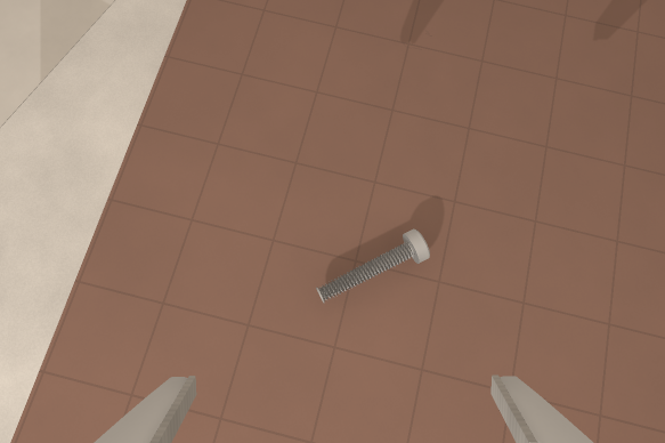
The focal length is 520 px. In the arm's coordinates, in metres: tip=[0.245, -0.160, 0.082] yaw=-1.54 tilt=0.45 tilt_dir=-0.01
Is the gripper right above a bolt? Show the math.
Bolt: pixel (379, 264)
Where the gripper would land: (339, 371)
Offset right in the picture: about 0.017 m
Offset up in the picture: about 0.045 m
Picture right, in the arm's axes = (cos(yaw), sin(yaw)) = (cos(-1.54), sin(-1.54)) = (0.031, -1.000)
Picture up, in the arm's axes = (-sin(yaw), cos(yaw)) = (1.000, 0.031)
Move = offset right * picture right + offset up * picture up = 0.017 * (0.031, -1.000) + 0.045 * (1.000, 0.031) = (0.046, -0.016) m
Goal = tip + move = (0.245, -0.160) + (0.046, -0.016) = (0.291, -0.176) m
Length of the move = sqrt(0.046^2 + (-0.016)^2) = 0.049 m
Lined up (within 0.02 m)? 0.049 >= 0.02, so no
